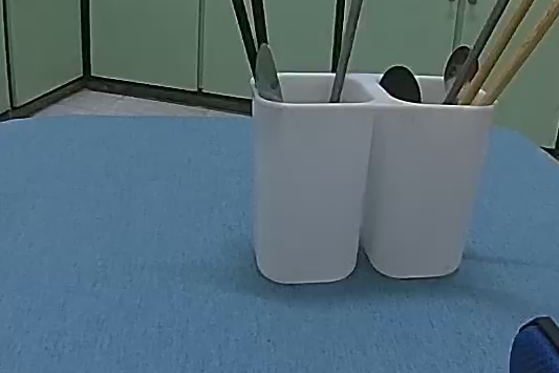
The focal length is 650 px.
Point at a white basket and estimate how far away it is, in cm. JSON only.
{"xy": [313, 143], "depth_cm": 37.3}
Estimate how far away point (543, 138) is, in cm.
185.0
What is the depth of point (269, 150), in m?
0.383
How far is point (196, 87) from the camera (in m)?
2.233
